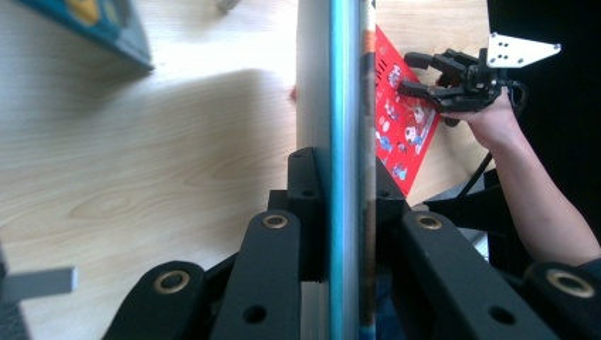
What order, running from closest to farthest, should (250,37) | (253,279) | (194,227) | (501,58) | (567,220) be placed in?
(253,279) < (194,227) < (250,37) < (501,58) < (567,220)

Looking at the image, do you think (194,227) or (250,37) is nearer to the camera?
(194,227)

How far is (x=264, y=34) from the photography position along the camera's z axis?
13.96 inches

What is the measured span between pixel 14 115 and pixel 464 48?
0.665 meters

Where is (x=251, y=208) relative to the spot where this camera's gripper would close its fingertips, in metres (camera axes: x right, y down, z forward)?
(-0.065, 0.042, 0.237)

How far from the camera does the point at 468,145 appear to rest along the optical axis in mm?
595

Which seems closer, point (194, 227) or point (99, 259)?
point (99, 259)

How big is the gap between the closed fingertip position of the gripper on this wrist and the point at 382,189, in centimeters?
3.0

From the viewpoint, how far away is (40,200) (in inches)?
9.76

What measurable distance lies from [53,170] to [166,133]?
95mm

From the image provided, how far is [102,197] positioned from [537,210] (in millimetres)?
577

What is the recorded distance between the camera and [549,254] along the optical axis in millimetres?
485

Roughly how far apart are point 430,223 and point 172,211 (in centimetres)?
27.7

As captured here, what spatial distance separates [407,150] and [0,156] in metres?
0.468

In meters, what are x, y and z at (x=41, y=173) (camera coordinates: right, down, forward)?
(-0.210, 0.003, 0.248)

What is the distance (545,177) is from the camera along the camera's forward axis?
46.0 cm

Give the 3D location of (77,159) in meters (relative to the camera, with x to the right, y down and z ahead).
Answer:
(-0.191, -0.009, 0.261)

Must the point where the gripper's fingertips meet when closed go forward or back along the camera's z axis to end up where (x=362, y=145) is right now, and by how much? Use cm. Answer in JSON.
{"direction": "back", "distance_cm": 4.0}

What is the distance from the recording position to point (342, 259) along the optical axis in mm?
71

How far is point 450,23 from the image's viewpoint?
0.558 metres

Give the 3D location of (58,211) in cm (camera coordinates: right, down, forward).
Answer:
(-20.2, 3.5, 25.4)

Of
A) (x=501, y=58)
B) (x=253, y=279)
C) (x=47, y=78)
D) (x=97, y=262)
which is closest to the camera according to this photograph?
(x=253, y=279)

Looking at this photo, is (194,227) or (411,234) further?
(194,227)

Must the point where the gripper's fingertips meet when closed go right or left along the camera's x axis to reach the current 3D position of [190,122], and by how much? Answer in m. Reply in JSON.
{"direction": "left", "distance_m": 0.121}

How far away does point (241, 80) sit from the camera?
1.117 feet

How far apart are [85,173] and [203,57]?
156mm

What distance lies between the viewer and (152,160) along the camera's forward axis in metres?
0.293
